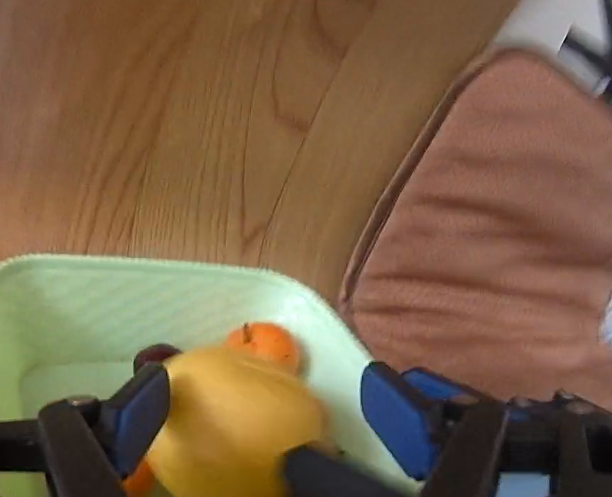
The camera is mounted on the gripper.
Operator: How far does the camera sit from the point at (339, 405)? No need to be exact. Say it as you would aloud.
Robot: Twenty-five centimetres.
Operator: How far does the camera sit from the point at (126, 329)? No need to be exact. Say it as you would aloud.
Robot: Twenty-four centimetres.
Operator: How far does the camera sit from the big yellow fruit seen at (241, 431)? No need to be exact. Say it as you would aloud.
Robot: Seventeen centimetres.
Operator: How far does the camera sit from the point at (525, 238)? No need to be exact. Say it as you would aloud.
Robot: Forty-two centimetres.
Operator: How far does the camera sit from the point at (72, 495)? No need to be exact. Say it as you would aloud.
Robot: Six centimetres.
Operator: How far does the camera sit from the point at (98, 469)? No need to be exact. Say it as you would aloud.
Robot: Seven centimetres.
Operator: From this vantage point, how far off is the point at (6, 125)? No need to be exact. Say it as you would aloud.
Robot: Twenty-five centimetres.
Operator: I need the actual distance from the big yellow fruit seen at (241, 431) to the point at (221, 41), not the on-screen one. No need to be exact. Say it as you would aloud.
Robot: Nineteen centimetres.
